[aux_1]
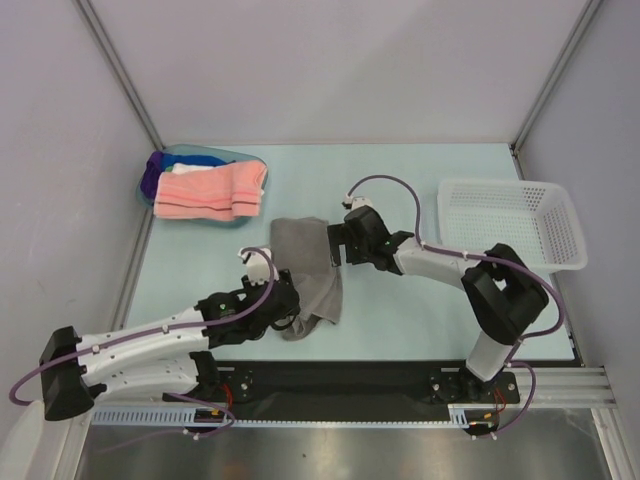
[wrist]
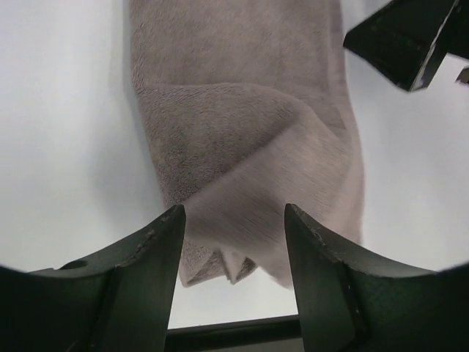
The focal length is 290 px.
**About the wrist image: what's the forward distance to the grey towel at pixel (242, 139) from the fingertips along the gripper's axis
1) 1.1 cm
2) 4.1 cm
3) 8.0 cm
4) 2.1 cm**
3

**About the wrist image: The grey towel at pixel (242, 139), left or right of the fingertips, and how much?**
Right by 0.6 cm

